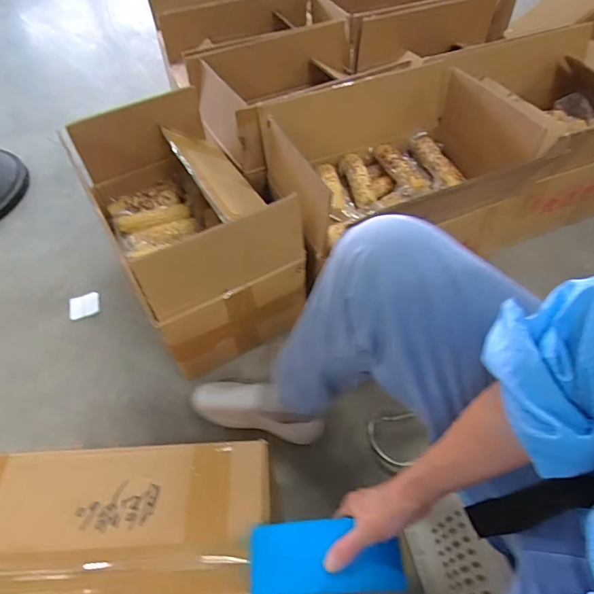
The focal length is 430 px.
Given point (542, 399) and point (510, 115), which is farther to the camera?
point (510, 115)

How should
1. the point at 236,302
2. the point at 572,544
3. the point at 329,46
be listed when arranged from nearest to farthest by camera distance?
the point at 572,544 → the point at 236,302 → the point at 329,46

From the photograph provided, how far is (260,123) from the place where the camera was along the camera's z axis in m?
0.87

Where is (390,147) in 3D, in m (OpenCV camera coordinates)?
(0.217, -0.348, 1.003)

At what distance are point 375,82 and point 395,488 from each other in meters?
0.81

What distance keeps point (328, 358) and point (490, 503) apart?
234 mm

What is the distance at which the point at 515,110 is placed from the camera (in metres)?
0.95

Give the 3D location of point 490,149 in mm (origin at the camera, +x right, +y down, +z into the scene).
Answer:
(457, -349, 1020)

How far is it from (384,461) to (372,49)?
1.14m

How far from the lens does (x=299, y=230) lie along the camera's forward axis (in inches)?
28.75

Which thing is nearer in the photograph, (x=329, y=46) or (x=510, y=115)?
(x=510, y=115)

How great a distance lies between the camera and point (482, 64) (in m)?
0.99

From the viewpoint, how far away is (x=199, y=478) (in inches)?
21.71

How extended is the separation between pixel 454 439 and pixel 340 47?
3.865 feet

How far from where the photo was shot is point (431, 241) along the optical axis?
0.45m

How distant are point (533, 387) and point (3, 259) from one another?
4.002ft

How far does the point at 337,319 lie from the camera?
50.2 centimetres

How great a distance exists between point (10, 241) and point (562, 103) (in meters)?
1.46

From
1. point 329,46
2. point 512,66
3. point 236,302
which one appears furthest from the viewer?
point 329,46

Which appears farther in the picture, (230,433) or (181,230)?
(181,230)

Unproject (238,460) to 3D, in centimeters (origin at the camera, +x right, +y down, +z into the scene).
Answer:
(-7.6, 21.4, 56.5)

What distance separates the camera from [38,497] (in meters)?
0.55

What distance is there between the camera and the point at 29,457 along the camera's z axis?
1.899ft
